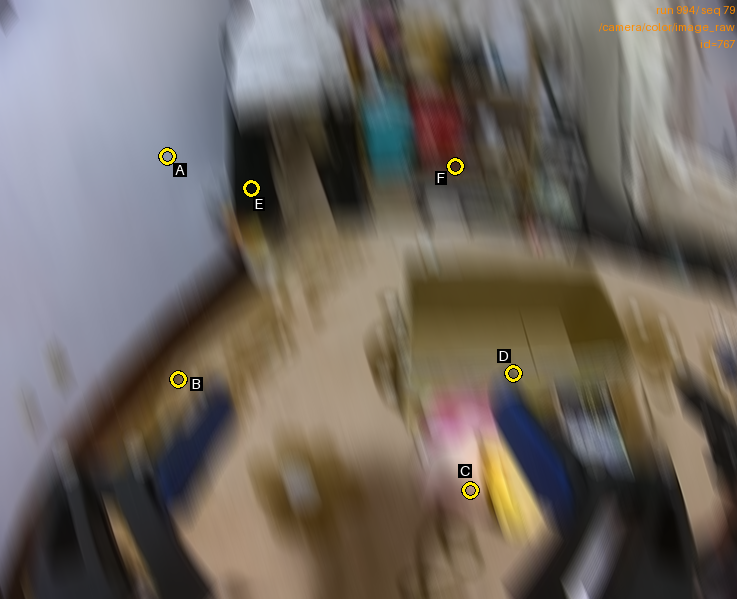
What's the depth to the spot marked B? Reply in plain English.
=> Relative to the camera, the spot marked B sits at a depth of 15.4 inches.
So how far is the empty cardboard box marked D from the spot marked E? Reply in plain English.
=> The straight-line distance between the empty cardboard box marked D and the spot marked E is 43.5 inches.
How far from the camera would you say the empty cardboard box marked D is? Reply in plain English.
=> Along the camera's viewing axis, the empty cardboard box marked D is 9.5 inches out.
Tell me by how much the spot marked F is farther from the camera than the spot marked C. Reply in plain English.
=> Subtracting the depth of the spot marked C from that of the spot marked F gives 36.3 inches.
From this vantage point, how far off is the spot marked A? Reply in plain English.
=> The distance between the camera and the spot marked A comes out to 35.1 inches.
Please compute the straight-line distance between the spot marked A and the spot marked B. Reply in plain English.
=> The actual distance between the spot marked A and the spot marked B is close to 37.7 inches.
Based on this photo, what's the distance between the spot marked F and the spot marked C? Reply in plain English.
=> The vector from the spot marked F to the spot marked C has a length of 46.8 inches.
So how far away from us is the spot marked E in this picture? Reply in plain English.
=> The depth of the spot marked E is 41.5 inches.
